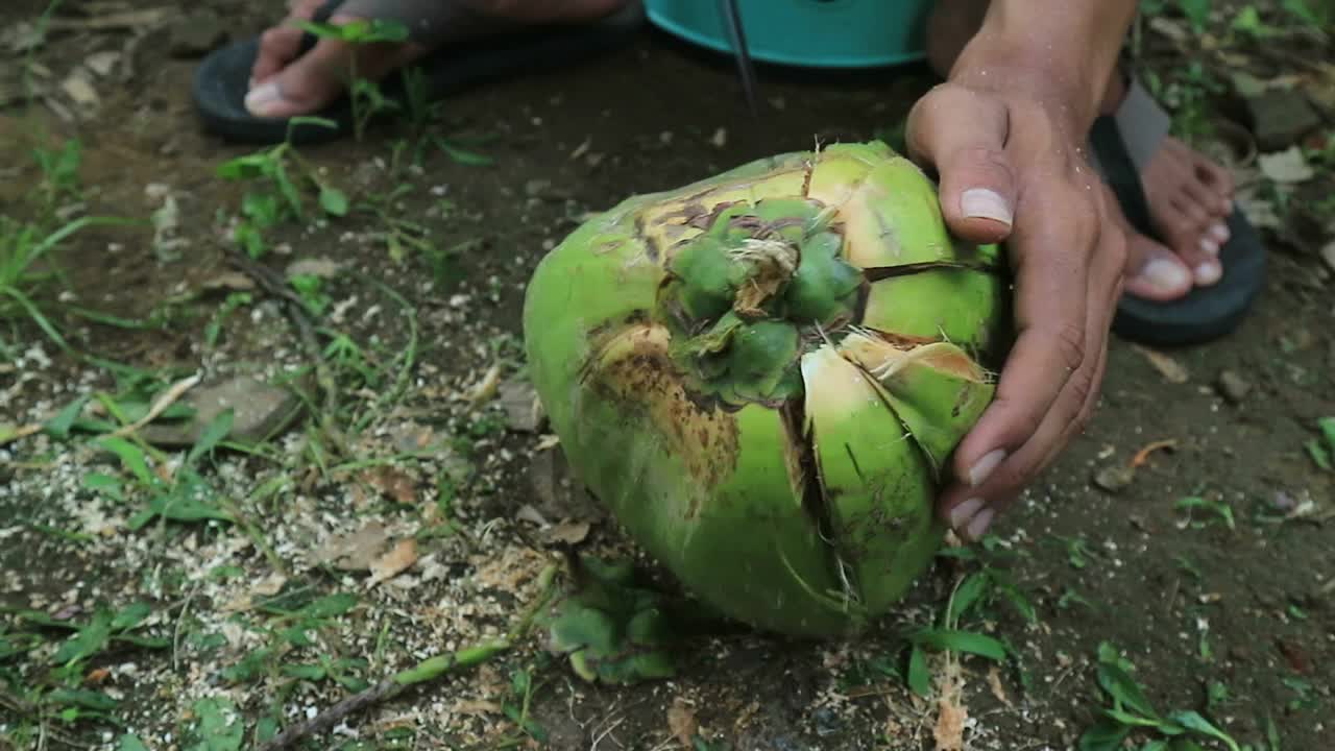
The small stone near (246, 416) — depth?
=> Close to 89.1 cm.
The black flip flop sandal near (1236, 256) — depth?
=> Close to 99.8 cm.
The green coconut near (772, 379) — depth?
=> Close to 68.5 cm.
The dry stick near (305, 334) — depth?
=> Close to 93.1 cm.
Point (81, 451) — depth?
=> Close to 87.1 cm.
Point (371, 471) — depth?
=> Close to 87.0 cm.
